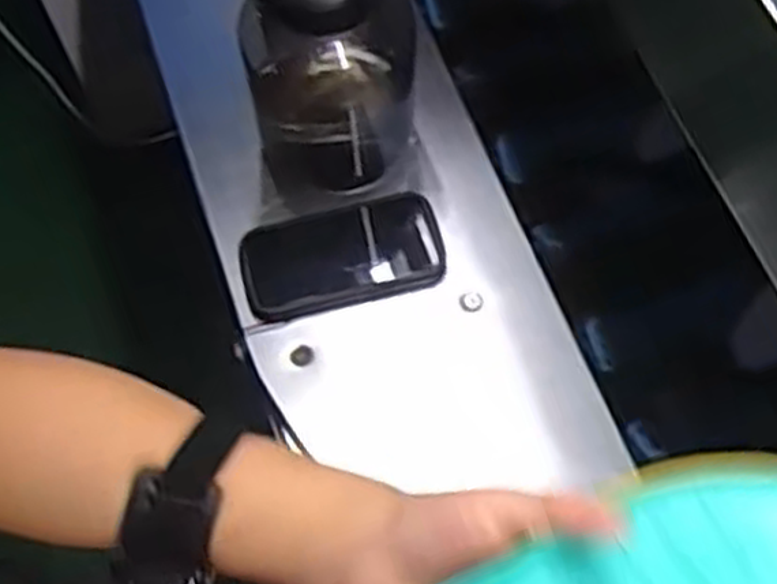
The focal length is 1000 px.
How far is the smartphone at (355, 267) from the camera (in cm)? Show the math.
Opposite edges: (242, 282), (440, 233)
True span across the view ≈ 16.3 cm
Apparent span = √((440 - 242)² + (282 - 233)²) = 204 px
Depth = focal length · true span / apparent span = 1000 · 16.3 / 204 = 79.9 cm
